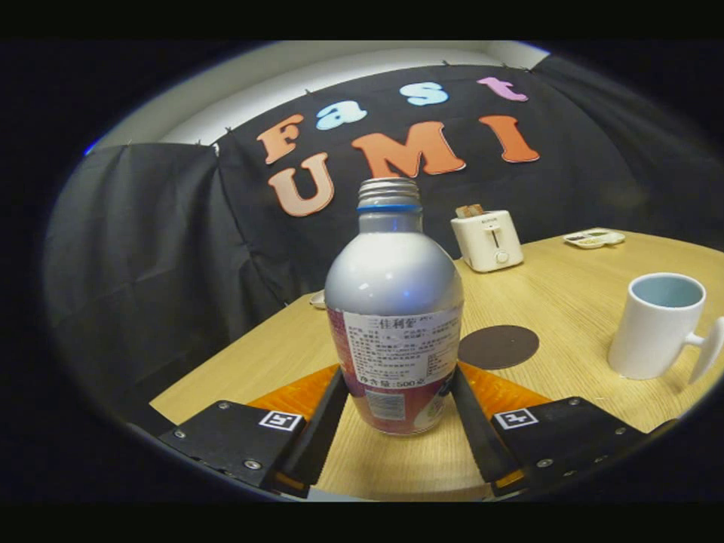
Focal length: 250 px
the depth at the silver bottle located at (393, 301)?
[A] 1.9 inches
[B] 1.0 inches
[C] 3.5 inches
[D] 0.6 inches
C
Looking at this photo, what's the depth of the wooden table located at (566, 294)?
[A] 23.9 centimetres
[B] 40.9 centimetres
A
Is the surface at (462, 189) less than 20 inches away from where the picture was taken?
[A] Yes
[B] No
B
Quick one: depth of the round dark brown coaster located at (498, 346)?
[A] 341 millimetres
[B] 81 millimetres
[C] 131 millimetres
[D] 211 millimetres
D
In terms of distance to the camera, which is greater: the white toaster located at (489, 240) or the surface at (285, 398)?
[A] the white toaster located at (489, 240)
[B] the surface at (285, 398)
A
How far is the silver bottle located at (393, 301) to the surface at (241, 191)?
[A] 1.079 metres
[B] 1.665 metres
A
